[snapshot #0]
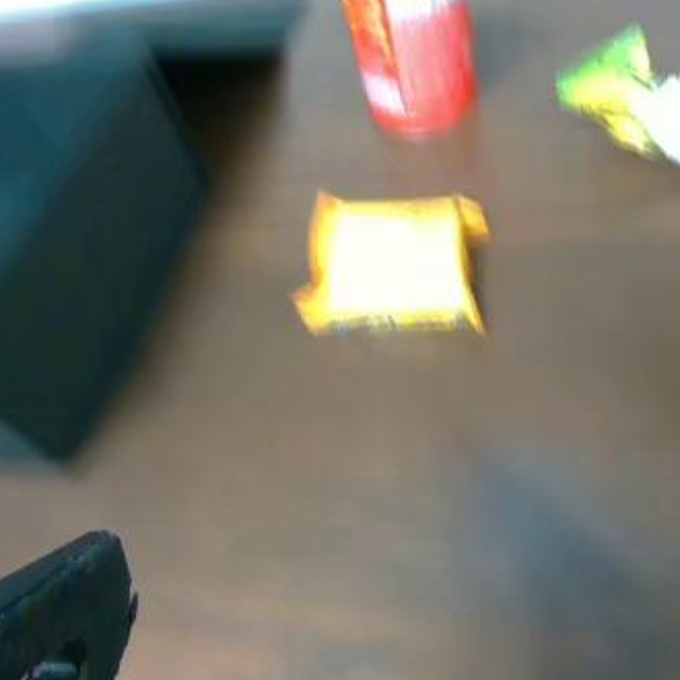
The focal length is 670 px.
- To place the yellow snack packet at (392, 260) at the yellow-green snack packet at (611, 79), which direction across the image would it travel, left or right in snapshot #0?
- right
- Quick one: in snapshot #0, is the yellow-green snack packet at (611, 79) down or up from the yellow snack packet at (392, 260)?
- up
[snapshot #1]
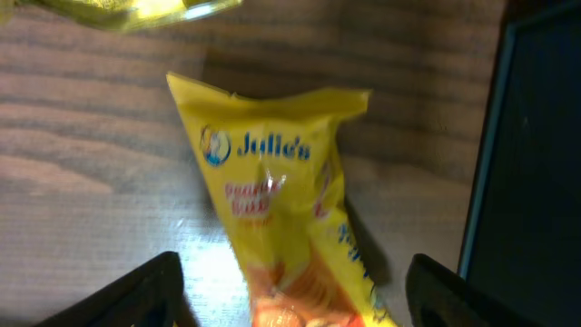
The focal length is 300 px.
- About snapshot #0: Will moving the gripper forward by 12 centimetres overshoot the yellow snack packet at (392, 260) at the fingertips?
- no
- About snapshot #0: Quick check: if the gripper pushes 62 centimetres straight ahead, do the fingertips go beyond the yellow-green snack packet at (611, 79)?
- yes
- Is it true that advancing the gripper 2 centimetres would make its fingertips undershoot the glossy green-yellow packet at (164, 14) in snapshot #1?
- yes
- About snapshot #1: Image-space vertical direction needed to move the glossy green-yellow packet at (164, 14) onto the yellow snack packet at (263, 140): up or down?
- down
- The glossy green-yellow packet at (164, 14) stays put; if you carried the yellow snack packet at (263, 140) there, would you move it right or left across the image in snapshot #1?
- left
